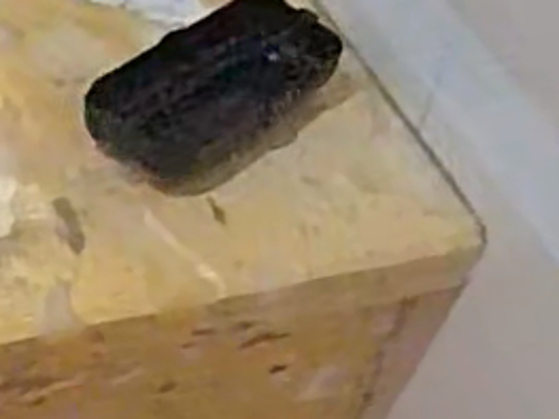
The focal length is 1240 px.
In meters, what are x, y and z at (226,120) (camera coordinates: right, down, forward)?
(-0.021, -0.035, 0.497)

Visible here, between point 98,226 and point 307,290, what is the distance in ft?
0.26

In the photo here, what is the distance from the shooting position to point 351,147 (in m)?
0.50

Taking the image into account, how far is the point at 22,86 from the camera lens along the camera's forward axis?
49.9 cm

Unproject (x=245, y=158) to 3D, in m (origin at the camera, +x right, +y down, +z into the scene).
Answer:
(-0.013, -0.020, 0.491)

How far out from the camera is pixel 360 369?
0.56 m

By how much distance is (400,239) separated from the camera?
1.557 ft

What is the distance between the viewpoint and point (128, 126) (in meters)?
0.49

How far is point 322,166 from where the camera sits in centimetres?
49.4

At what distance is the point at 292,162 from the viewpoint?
0.49m

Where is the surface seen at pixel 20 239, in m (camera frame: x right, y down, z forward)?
(-0.093, 0.011, 0.441)

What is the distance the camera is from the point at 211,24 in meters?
0.51

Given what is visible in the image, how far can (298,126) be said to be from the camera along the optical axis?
0.51 metres

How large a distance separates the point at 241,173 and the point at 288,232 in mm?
34

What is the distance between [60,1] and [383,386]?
0.746 ft
